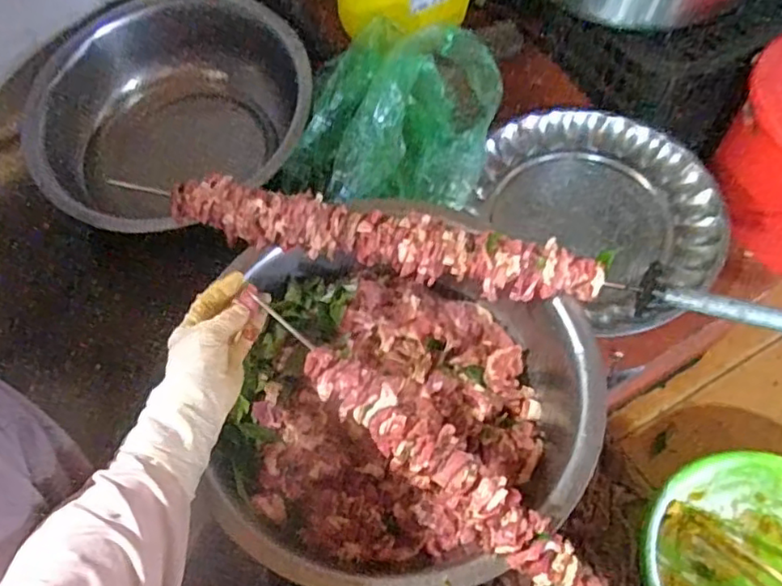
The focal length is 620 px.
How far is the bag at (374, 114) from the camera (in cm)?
81.0
